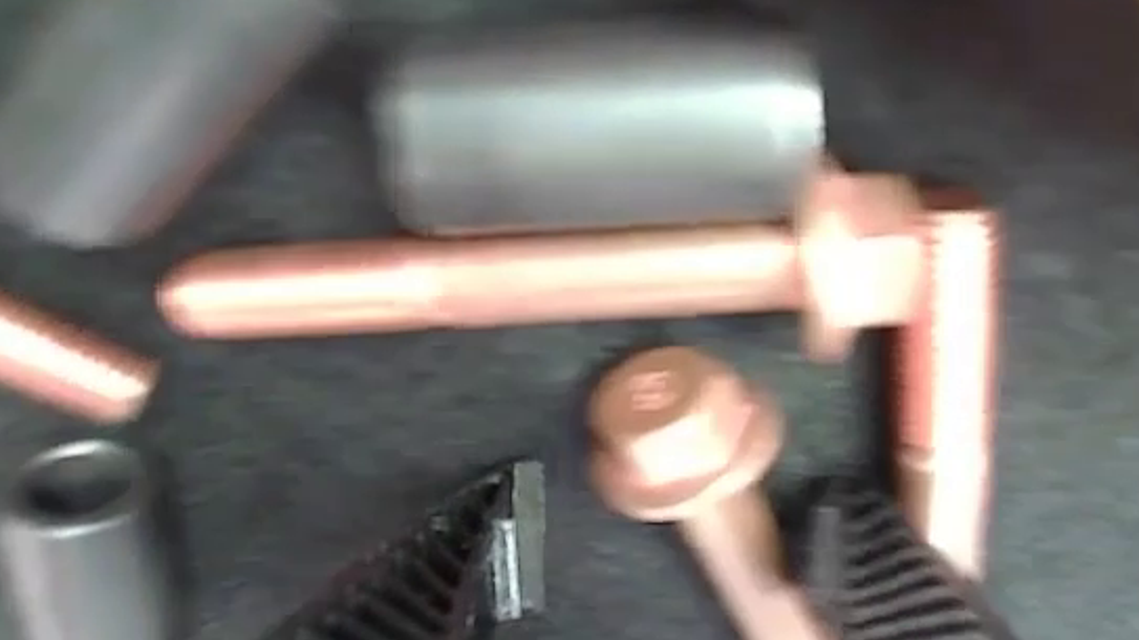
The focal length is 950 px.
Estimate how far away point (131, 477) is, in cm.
12.8
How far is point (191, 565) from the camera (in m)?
0.14
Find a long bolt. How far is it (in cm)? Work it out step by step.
Location: (842, 265)
Opposite edges: (187, 263), (917, 263)
Span in the image = 917 - 187 = 730 px
Physical span ~ 8.6 cm
Depth = focal length * physical span / span in the image = 950 * 8.6 / 730 = 11.2 cm
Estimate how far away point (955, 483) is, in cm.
12.2
